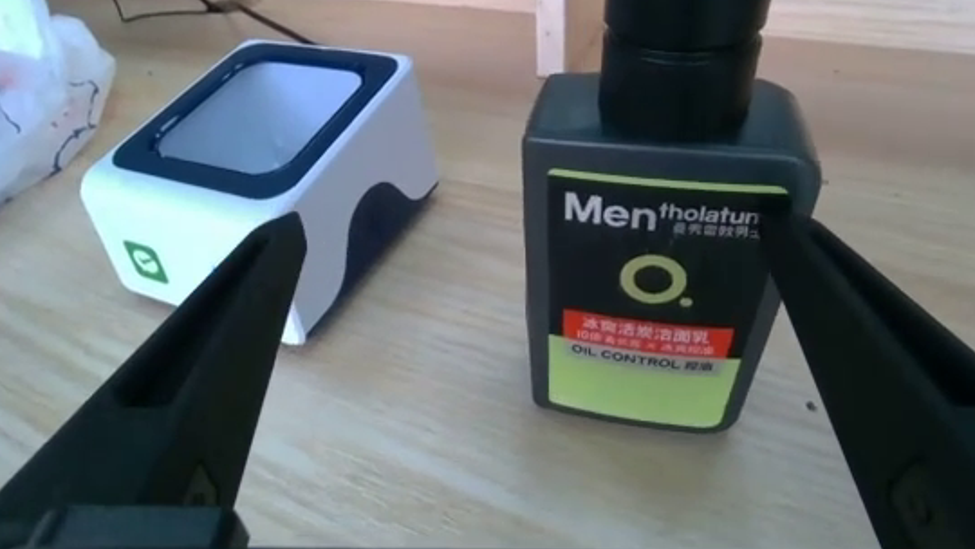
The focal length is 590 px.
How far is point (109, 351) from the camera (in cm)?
22.4
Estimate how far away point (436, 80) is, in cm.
38.0
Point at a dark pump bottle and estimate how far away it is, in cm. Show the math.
Pixel: (667, 138)
Edge pixels: (527, 124), (816, 196)
Size in pixels = √((816 − 527)² + (196 − 124)²) = 298 px
Actual size ≈ 6.2 cm
Distance = focal length × actual size ÷ size in pixels = 590 × 6.2 ÷ 298 = 12.3 cm
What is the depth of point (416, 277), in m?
0.242
